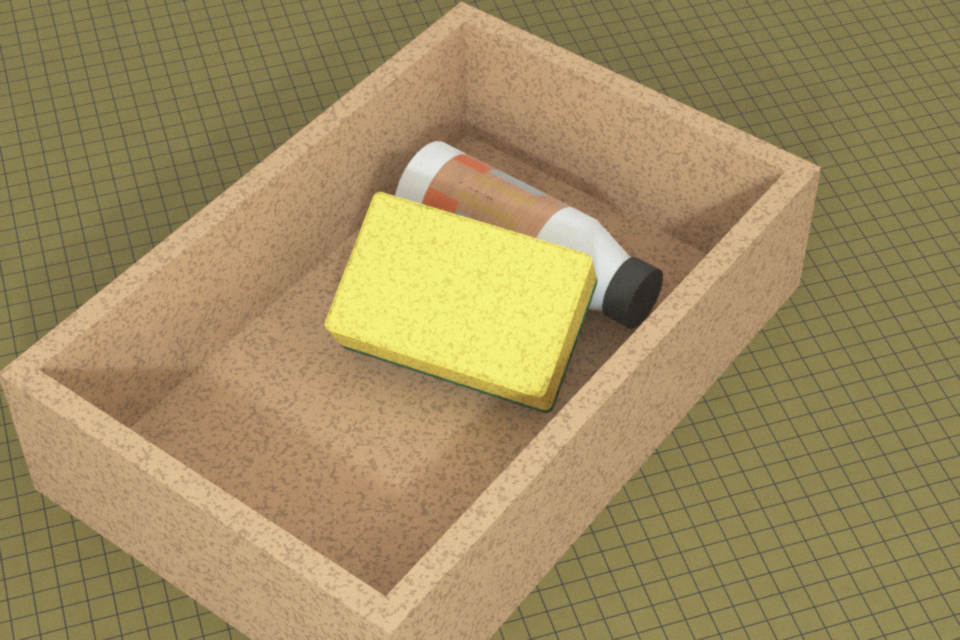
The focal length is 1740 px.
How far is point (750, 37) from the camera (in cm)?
94.9
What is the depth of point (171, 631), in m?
0.694
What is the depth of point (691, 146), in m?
0.793
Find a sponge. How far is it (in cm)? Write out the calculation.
Position in the image: (463, 301)
Opposite edges: (348, 263), (578, 337)
Apparent span = √((578 - 348)² + (337 - 263)²) = 242 px
Physical span ≈ 10.5 cm
Distance = focal length · physical span / apparent span = 1740 · 10.5 / 242 = 75.5 cm
